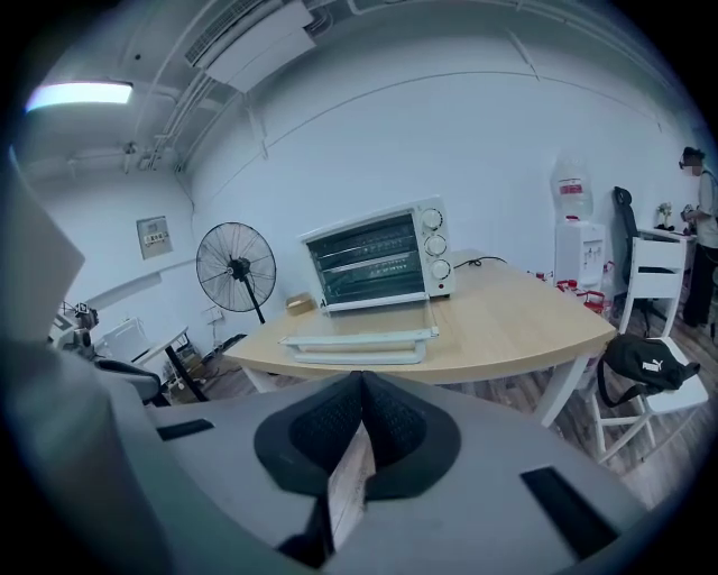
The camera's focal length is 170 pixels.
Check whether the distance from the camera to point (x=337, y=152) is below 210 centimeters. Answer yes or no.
Yes
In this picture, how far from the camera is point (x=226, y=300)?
126.5 centimeters
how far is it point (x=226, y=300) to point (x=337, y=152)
156.3 centimeters
